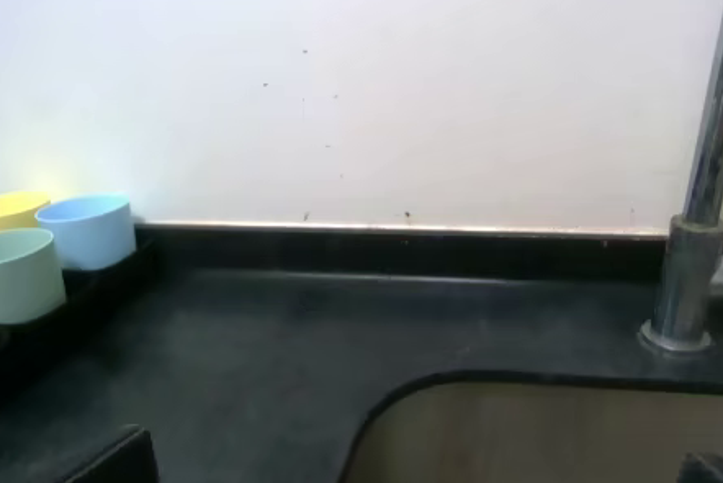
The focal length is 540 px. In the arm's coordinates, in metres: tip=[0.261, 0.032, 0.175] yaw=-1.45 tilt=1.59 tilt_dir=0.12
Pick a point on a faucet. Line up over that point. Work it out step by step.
Faucet: pixel (702, 274)
Spot straight below the gripper: below the image
Offset right in the image ≈ 0.185 m
Offset up in the image ≈ 0.256 m
Image right, in the arm's axes = (cos(yaw), sin(yaw)) = (cos(-1.45), sin(-1.45)) = (0.121, -0.993)
Image up, in the arm's axes = (-sin(yaw), cos(yaw)) = (0.993, 0.121)
Move = offset right × image right + offset up × image up = 0.185 × (0.121, -0.993) + 0.256 × (0.993, 0.121) = (0.277, -0.153) m
Target = tip + move = (0.261, 0.032) + (0.277, -0.153) = (0.538, -0.121) m
Distance to move = √(0.277² + (-0.153)²) = 0.316 m
Already lined up (within 0.02 m)? 0.316 ≥ 0.02, so no
